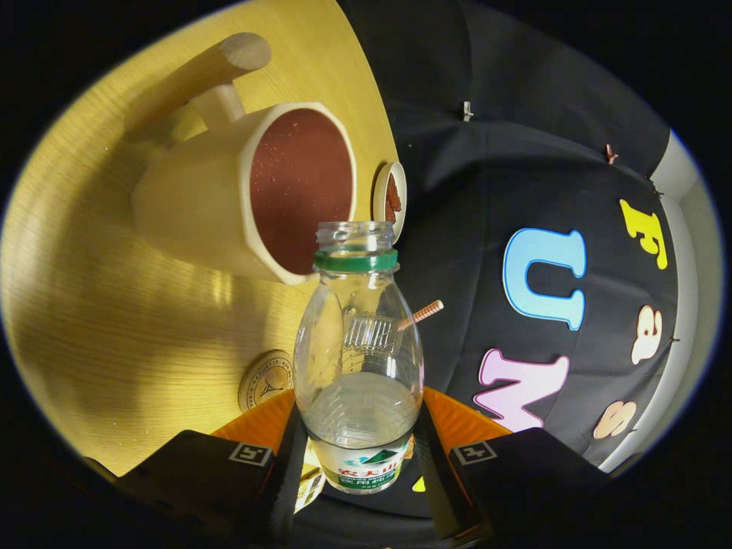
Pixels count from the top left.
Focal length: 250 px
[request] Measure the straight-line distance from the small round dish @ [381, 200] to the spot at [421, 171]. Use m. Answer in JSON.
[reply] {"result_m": 0.419}
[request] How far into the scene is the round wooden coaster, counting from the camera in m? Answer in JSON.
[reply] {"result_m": 0.260}
